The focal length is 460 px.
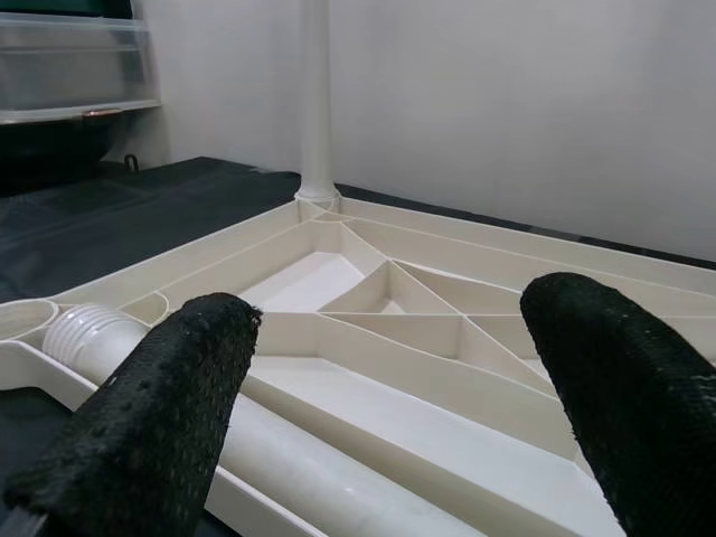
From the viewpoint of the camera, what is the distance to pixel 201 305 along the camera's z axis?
0.277 ft

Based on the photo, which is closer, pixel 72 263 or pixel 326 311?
pixel 326 311

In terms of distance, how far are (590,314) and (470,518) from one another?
136 mm

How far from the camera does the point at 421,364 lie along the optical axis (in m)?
0.261

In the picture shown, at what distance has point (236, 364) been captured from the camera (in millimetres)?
90

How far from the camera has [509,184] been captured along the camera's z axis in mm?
581

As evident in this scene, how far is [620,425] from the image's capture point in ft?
0.230

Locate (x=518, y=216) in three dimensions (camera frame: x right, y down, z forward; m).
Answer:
(0.200, -0.064, 0.588)

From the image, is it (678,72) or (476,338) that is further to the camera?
(678,72)

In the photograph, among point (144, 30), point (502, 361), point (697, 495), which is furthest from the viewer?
point (144, 30)

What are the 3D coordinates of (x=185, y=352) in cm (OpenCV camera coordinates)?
(-2.8, 1.4, 7.1)

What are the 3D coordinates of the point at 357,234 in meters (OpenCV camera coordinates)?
(-0.006, -0.032, 0.465)

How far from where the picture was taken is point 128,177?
2.348 ft

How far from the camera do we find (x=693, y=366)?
0.203ft

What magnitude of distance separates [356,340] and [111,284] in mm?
188

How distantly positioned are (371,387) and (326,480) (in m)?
0.093

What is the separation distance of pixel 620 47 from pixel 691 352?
20.83 inches

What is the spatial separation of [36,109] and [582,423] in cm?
88.0

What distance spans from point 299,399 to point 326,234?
25.0 centimetres

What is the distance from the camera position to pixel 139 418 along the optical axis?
0.193 feet

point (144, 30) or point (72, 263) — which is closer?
point (72, 263)

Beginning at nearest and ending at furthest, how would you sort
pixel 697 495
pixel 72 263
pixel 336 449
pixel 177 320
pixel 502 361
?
pixel 697 495 < pixel 177 320 < pixel 336 449 < pixel 502 361 < pixel 72 263

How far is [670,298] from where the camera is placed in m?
0.342
